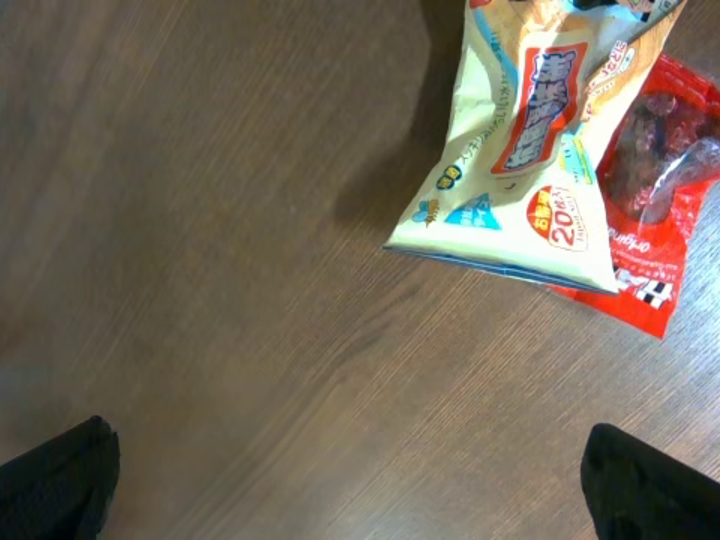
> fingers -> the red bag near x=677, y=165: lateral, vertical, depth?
193 millimeters right / 8 millimeters up / 214 millimeters forward
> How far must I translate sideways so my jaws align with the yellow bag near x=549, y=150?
110 millimeters right
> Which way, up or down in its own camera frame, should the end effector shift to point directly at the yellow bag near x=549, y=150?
up
